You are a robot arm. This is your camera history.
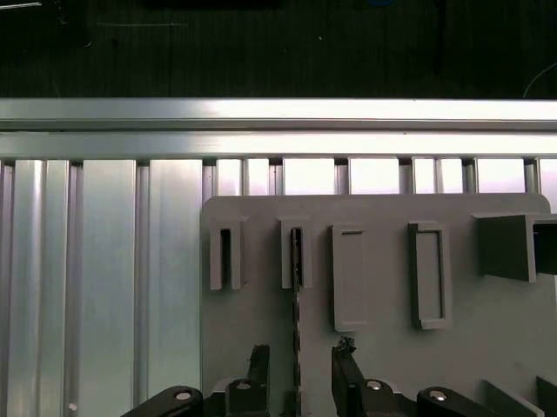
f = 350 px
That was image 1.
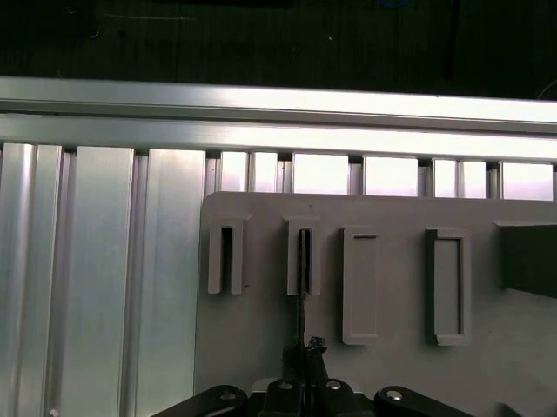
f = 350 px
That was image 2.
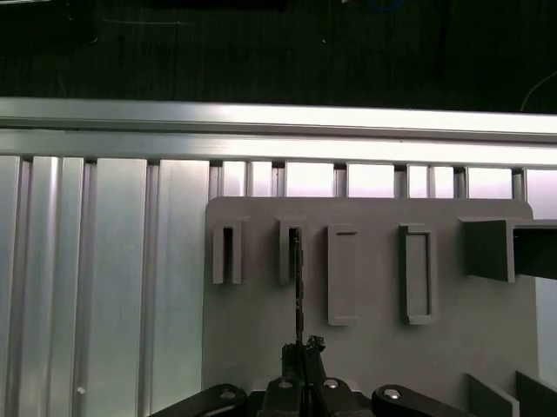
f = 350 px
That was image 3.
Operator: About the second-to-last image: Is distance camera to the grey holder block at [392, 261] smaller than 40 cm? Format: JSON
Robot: {"value": true}
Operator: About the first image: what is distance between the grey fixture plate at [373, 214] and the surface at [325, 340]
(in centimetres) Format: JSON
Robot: {"value_cm": 7.7}
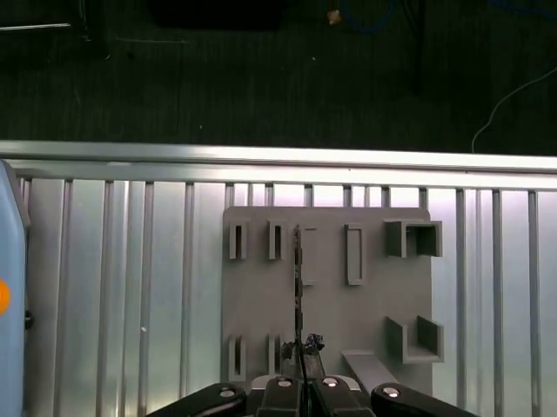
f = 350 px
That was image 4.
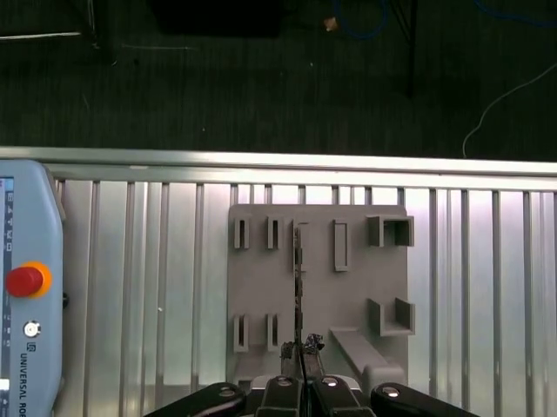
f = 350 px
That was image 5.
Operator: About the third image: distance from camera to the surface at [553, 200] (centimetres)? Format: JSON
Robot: {"value_cm": 22.6}
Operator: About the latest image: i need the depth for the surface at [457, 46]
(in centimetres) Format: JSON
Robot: {"value_cm": 130.2}
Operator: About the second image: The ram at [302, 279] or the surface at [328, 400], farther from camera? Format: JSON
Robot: {"value": "ram at [302, 279]"}
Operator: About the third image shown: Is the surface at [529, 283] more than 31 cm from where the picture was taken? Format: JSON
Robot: {"value": false}
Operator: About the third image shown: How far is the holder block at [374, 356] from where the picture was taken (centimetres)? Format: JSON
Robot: {"value_cm": 21.0}
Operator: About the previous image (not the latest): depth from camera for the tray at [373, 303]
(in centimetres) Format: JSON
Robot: {"value_cm": 34.0}
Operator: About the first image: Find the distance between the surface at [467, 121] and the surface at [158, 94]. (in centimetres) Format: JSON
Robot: {"value_cm": 98.3}
